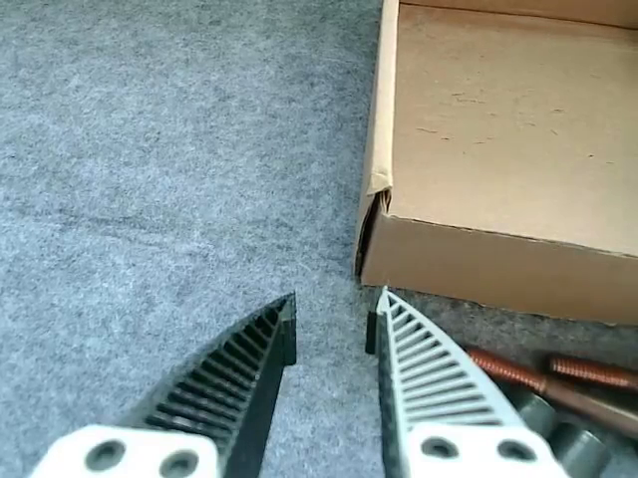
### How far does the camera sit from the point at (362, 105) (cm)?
Depth: 22.9 centimetres.

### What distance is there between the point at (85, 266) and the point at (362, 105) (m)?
Approximately 0.149 metres.

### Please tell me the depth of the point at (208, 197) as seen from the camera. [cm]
20.2 centimetres.

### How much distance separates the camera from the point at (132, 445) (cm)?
Looks like 7.3 centimetres.

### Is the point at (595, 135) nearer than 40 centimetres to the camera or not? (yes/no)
yes

